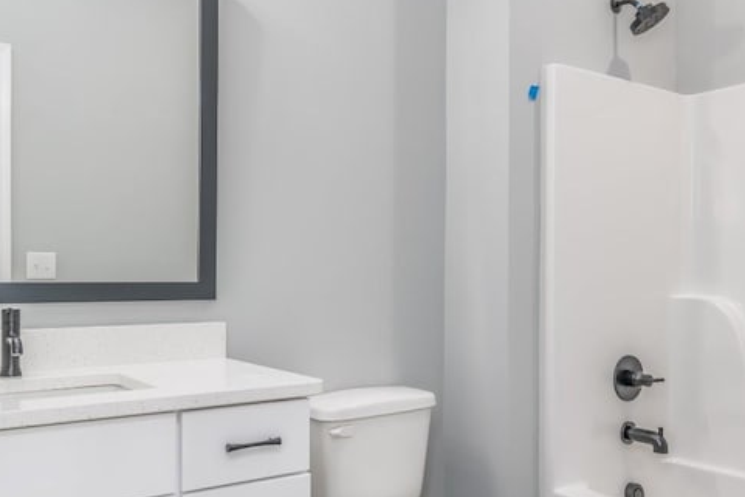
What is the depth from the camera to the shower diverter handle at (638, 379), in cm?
231.1
